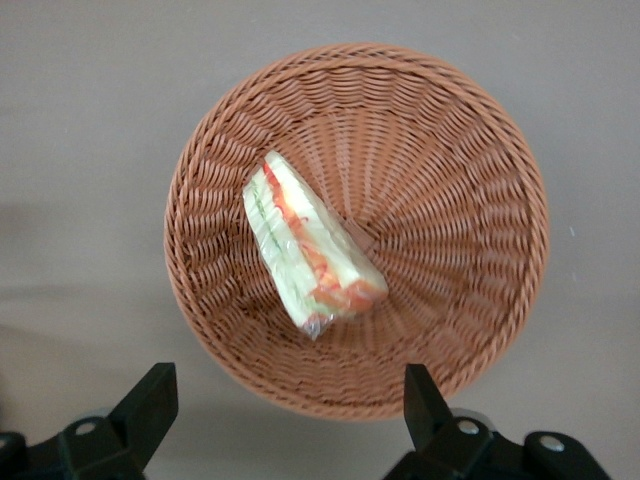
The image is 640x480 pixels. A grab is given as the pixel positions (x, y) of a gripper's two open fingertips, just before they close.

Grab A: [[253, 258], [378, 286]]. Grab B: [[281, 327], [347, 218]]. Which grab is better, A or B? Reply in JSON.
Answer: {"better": "B", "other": "slips"}

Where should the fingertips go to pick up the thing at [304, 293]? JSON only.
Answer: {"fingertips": [[267, 298], [355, 230]]}

